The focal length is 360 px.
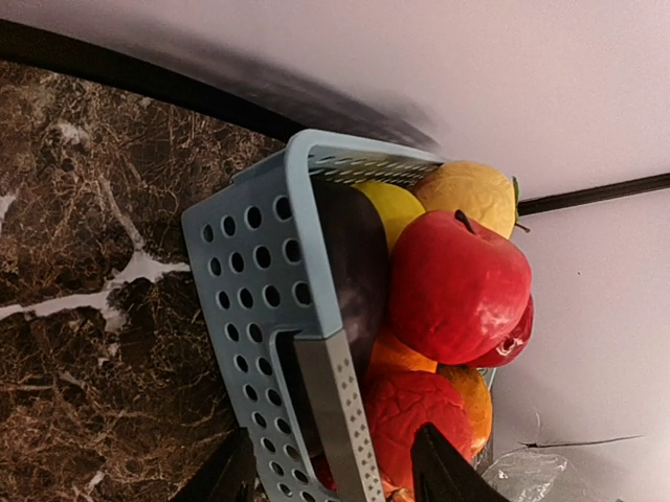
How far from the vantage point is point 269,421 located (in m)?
0.14

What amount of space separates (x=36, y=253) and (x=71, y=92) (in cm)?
7.1

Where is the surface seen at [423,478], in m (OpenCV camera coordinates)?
(0.025, 0.059, 0.079)

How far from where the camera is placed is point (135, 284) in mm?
138

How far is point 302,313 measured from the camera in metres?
0.11

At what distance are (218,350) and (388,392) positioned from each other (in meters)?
0.08

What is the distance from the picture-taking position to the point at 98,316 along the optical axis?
0.12 meters

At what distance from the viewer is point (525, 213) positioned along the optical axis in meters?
0.76

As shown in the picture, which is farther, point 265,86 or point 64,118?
point 265,86

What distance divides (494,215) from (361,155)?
107 mm

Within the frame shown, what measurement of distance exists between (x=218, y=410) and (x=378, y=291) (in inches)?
3.85

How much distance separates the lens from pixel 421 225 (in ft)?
0.53

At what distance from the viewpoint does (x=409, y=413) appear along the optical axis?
135 millimetres

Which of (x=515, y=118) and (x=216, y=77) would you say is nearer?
(x=216, y=77)

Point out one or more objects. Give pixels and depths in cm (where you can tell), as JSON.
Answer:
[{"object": "bumpy red fruit", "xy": [414, 419]}, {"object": "red apple", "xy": [458, 286], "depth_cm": 14.2}]

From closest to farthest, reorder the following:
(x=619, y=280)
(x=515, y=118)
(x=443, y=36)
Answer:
(x=443, y=36), (x=515, y=118), (x=619, y=280)

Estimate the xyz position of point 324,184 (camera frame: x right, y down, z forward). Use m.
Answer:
(-0.001, -0.029, 0.150)

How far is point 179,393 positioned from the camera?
14.5cm
